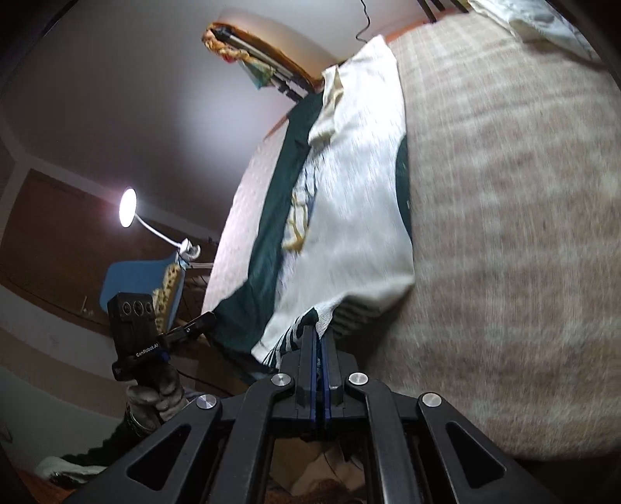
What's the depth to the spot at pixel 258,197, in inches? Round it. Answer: 17 in
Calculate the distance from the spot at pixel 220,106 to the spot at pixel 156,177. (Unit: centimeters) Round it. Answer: 83 cm
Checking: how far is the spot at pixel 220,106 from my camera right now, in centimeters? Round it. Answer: 61 cm
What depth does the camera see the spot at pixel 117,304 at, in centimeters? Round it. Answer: 23 cm
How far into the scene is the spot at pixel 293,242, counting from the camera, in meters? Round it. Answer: 0.26 m
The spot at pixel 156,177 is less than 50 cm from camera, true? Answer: no
